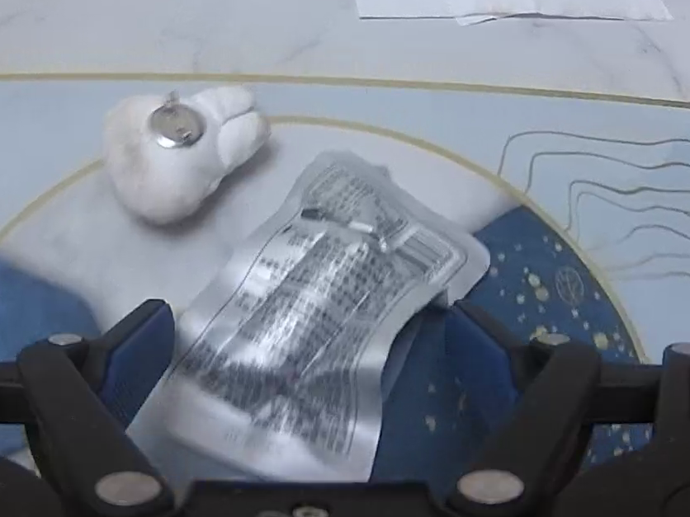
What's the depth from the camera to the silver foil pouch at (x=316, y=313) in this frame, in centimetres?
17.4 centimetres
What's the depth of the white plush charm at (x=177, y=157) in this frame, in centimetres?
19.4 centimetres
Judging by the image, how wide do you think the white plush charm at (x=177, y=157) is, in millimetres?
54 millimetres
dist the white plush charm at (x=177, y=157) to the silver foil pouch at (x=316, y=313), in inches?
2.6 inches
